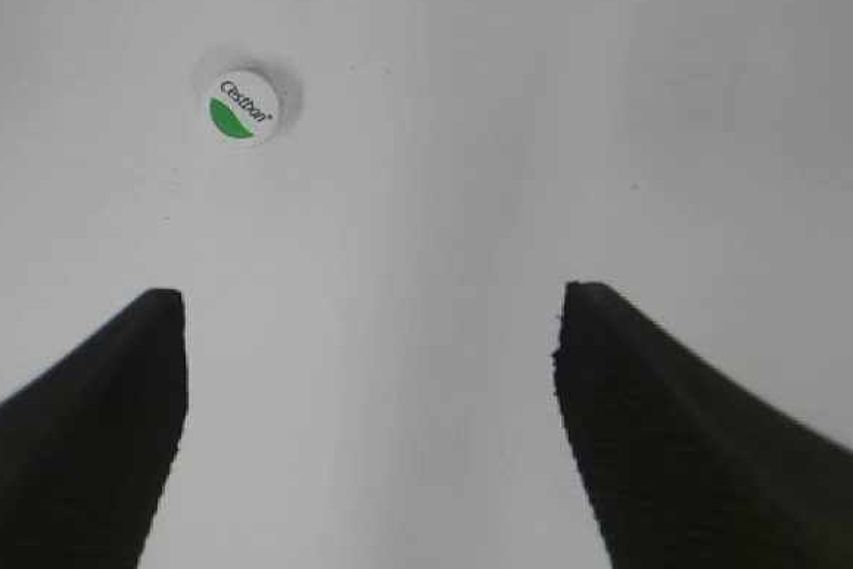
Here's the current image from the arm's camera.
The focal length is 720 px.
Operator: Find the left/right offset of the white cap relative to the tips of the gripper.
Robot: Left: 5.1 centimetres.
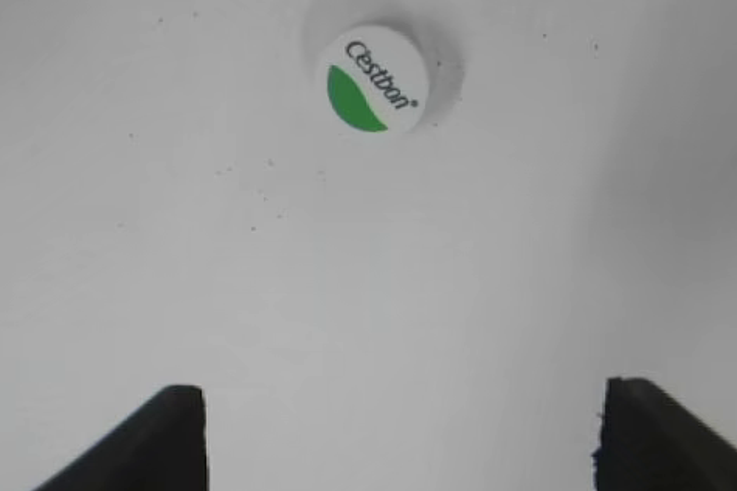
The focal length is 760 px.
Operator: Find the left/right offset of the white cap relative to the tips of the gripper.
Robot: Left: 0.7 centimetres.
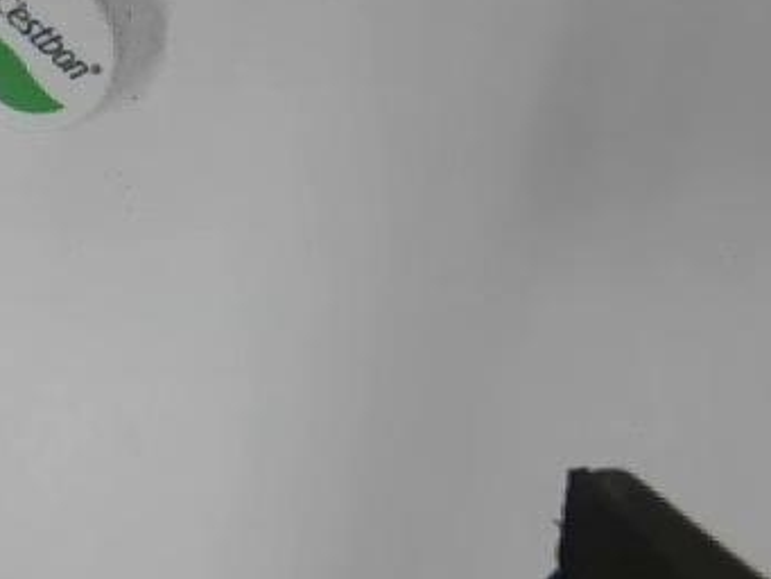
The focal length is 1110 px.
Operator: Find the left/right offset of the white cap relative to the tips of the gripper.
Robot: Left: 4.3 centimetres.
